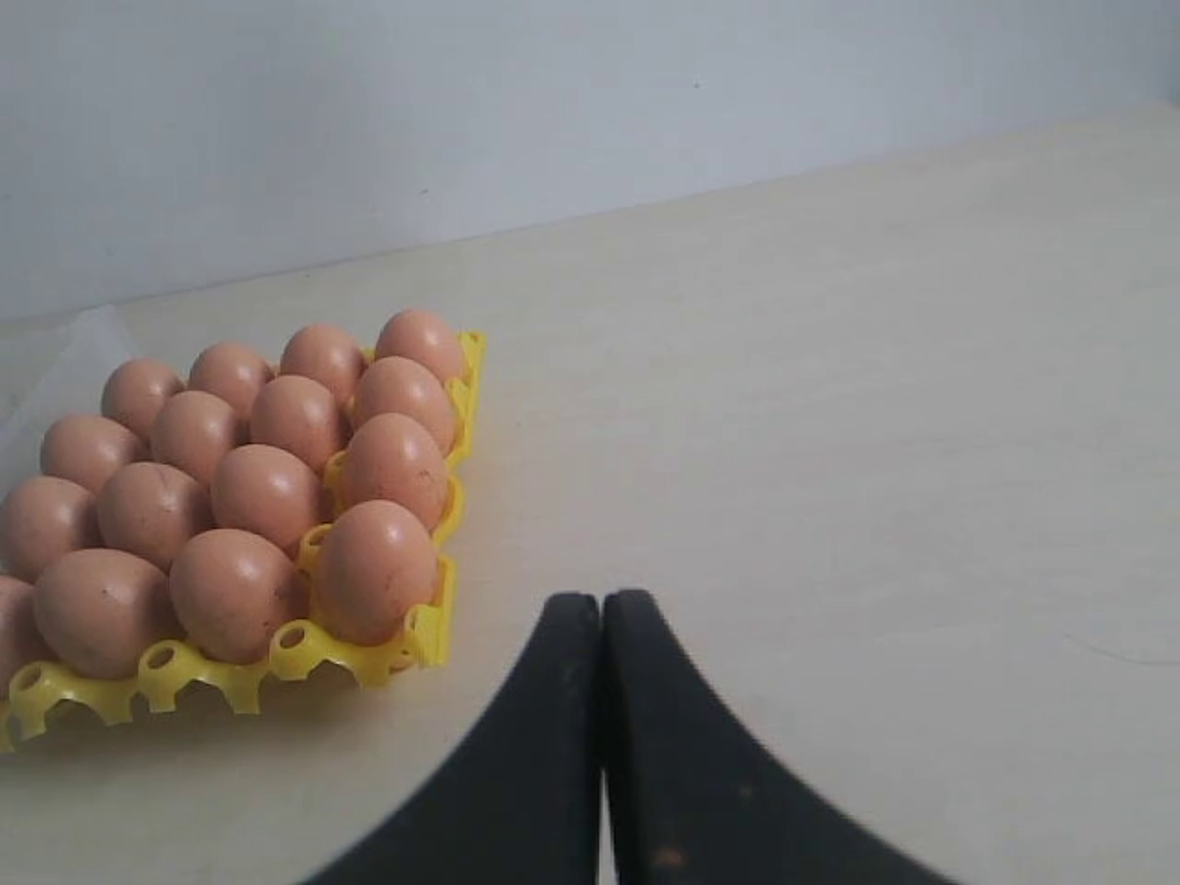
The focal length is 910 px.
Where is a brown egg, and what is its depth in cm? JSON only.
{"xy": [235, 585], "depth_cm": 31.9}
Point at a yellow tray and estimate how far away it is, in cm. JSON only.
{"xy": [301, 646], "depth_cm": 31.0}
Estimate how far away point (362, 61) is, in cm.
61.7
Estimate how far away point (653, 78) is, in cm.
62.9
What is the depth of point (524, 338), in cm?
54.9
